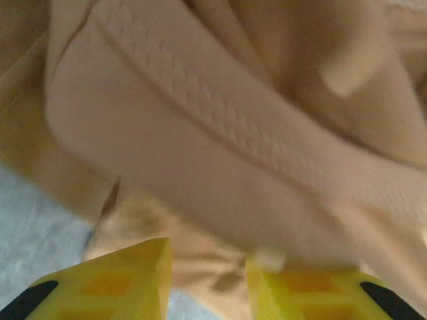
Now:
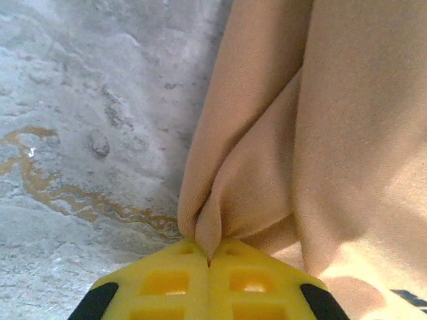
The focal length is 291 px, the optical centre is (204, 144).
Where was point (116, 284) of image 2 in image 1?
on the gripper
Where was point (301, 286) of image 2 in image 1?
on the gripper
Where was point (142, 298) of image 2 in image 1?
on the gripper
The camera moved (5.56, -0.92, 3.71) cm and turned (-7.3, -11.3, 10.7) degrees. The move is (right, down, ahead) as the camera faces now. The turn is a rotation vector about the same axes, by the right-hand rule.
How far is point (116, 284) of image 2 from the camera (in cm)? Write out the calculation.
Match in image 1: it moves with the camera, so can't triangulate
Depth by eye ≈ 6.3 cm
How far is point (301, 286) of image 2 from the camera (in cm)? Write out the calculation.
Match in image 1: it moves with the camera, so can't triangulate
Depth by eye ≈ 6.2 cm
